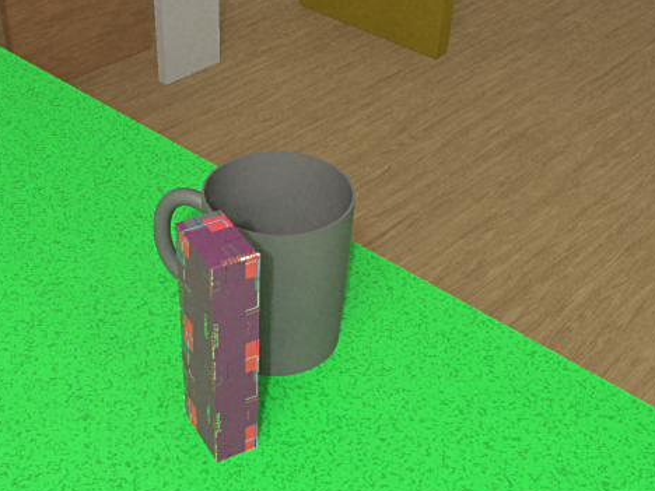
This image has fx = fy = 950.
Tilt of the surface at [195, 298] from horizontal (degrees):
90 degrees
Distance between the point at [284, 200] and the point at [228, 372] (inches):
5.3 inches
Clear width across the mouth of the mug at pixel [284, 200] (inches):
3.0 inches
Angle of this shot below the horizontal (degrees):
36 degrees
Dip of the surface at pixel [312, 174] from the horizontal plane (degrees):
89 degrees
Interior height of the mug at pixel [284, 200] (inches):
3.5 inches
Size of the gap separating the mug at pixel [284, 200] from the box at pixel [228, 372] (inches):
0.9 inches
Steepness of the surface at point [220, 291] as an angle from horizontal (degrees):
90 degrees
